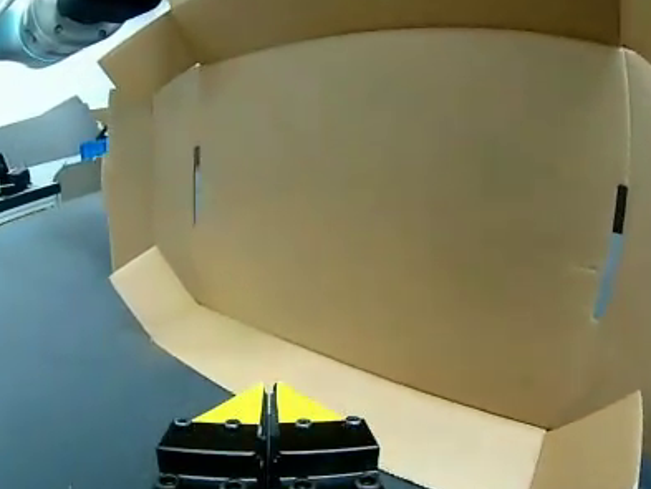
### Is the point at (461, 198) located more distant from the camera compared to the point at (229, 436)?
yes

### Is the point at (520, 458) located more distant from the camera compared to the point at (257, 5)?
no

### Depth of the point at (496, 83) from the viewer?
104 millimeters

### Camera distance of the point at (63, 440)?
92 millimeters

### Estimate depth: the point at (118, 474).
86 millimeters

